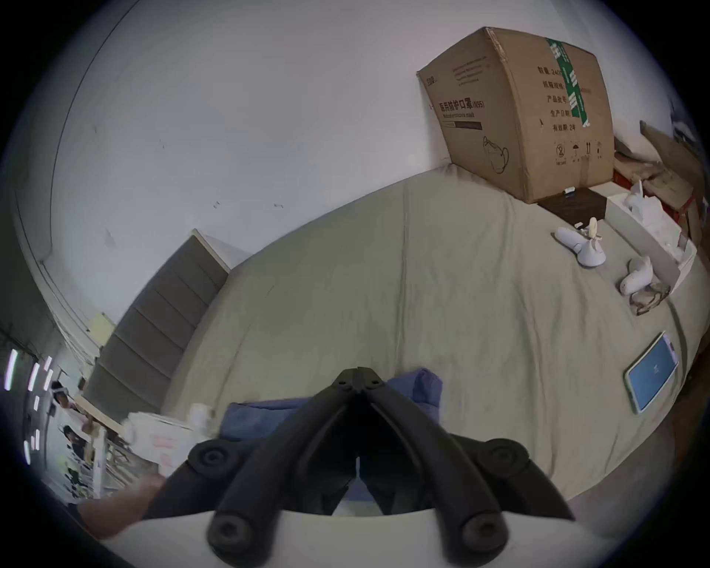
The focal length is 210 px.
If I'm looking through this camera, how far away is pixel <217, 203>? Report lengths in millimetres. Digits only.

1000

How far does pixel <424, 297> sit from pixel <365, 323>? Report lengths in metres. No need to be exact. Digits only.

0.13

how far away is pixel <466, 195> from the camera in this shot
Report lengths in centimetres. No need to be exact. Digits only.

59

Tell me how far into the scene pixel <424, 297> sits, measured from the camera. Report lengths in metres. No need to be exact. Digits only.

0.39

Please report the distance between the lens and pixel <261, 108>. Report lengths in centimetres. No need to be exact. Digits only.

70

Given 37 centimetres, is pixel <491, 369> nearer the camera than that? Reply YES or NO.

YES.

